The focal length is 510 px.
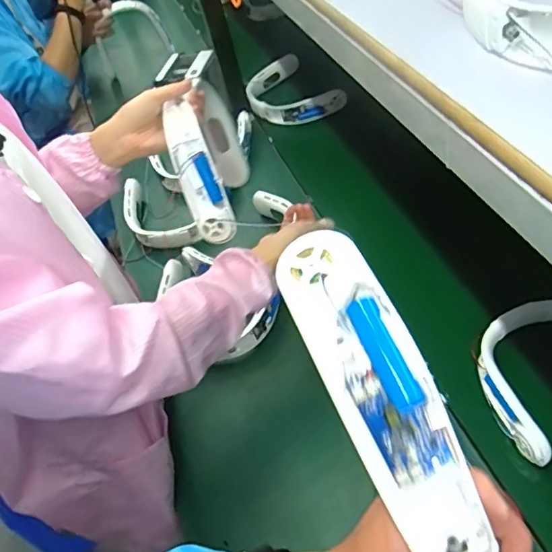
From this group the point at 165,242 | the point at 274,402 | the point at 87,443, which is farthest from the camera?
the point at 165,242

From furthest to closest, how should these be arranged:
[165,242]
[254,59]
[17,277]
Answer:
1. [254,59]
2. [165,242]
3. [17,277]

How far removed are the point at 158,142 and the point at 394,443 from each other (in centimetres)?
51.3

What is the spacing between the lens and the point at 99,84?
1.560 m

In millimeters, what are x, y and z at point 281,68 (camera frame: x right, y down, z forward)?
(14, -521, 1290)

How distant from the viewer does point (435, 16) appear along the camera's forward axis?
23.80 inches

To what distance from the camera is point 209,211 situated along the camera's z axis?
70.4 cm

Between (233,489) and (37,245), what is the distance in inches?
17.43

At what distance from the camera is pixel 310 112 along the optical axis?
119.3cm

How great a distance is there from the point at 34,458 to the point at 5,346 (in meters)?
0.287

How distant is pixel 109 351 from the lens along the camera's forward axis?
0.449m

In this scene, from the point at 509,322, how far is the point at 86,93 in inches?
54.31

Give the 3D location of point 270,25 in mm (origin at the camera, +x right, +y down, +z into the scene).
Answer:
(-17, -753, 1547)

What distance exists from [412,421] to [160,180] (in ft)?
3.194

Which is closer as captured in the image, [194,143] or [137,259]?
[194,143]

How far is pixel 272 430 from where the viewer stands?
75.7cm

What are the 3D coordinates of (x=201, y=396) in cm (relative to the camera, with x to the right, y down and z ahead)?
(-11.8, 19.1, 81.3)

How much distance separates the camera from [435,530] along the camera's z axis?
272 millimetres

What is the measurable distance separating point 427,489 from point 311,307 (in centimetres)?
11.6

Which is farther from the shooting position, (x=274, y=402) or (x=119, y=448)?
(x=274, y=402)

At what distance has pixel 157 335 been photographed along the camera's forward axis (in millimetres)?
502

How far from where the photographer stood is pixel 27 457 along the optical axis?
0.582 meters
